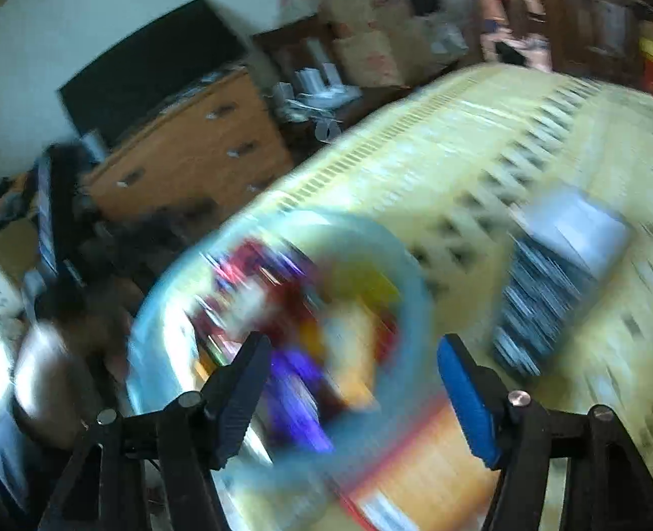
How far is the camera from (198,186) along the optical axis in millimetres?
1103

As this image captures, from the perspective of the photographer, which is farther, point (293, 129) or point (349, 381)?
point (293, 129)

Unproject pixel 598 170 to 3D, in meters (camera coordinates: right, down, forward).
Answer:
(0.505, -0.178, 0.390)

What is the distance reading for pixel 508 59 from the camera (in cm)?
202.7

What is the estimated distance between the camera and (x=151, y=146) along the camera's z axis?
933 millimetres

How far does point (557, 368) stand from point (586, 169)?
406 millimetres

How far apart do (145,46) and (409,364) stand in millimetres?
1539

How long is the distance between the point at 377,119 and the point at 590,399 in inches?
31.75

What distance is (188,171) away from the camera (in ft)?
3.462

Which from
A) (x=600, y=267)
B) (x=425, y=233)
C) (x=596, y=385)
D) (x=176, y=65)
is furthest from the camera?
(x=176, y=65)

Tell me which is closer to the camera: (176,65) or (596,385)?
(596,385)

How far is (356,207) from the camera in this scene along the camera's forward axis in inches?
21.76

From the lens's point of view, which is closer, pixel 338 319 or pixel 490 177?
pixel 338 319

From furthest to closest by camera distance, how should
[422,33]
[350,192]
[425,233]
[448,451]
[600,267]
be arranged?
[422,33] → [350,192] → [425,233] → [448,451] → [600,267]

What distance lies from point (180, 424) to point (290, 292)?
23.1 centimetres

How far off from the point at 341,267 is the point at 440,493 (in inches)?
9.69

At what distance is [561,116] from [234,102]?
109.2 centimetres

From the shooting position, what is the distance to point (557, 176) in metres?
0.424

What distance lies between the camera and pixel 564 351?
262 millimetres

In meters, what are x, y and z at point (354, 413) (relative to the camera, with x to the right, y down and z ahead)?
(0.020, 0.113, 0.217)

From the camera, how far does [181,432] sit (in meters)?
0.065

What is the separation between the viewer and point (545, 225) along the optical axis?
178mm

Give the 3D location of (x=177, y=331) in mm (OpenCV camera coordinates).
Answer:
(-184, 81, 343)
